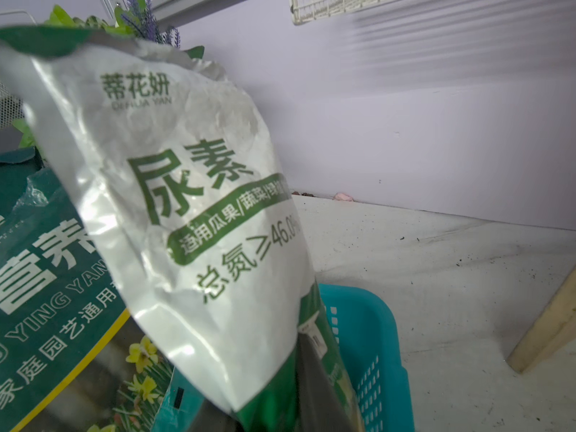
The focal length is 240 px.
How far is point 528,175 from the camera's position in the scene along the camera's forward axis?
35.3cm

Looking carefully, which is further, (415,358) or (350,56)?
(350,56)

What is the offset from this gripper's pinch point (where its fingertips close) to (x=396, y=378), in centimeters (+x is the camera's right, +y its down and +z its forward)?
(8.7, 6.3, 9.4)

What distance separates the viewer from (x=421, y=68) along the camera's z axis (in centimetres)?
33.1

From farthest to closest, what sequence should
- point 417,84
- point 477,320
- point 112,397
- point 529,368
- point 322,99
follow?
point 322,99 > point 417,84 > point 477,320 > point 529,368 > point 112,397

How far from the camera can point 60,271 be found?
0.16 metres

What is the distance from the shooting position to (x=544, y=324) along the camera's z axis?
0.22 meters

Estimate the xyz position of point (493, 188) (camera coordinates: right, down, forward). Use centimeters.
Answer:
(29.7, -3.8, 38.1)

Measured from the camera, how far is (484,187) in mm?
385

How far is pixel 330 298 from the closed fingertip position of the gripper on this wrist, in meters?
0.17

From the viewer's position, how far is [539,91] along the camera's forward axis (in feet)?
0.98

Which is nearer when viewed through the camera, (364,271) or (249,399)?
(249,399)

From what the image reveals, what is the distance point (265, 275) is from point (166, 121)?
0.173 ft

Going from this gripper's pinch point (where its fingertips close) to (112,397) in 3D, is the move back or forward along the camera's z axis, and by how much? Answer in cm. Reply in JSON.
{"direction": "forward", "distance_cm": 5.9}

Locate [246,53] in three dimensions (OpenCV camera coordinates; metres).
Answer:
(-0.075, -0.271, 0.423)

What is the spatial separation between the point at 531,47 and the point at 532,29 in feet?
0.05

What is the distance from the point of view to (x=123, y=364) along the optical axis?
16.5cm

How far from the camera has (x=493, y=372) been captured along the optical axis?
10.70 inches

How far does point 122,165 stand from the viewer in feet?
0.20

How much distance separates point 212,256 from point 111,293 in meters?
0.17

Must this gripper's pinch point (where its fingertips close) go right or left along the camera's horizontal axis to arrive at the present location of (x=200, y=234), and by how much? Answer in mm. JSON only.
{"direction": "left", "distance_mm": 17}

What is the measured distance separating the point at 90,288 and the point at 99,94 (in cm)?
17.2

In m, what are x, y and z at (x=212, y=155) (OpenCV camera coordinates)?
(-0.025, -0.019, 0.078)

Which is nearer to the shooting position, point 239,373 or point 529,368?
point 239,373

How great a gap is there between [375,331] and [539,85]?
31.9cm

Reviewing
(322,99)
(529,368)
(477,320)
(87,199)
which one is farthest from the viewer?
(322,99)

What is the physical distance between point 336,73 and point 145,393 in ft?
1.39
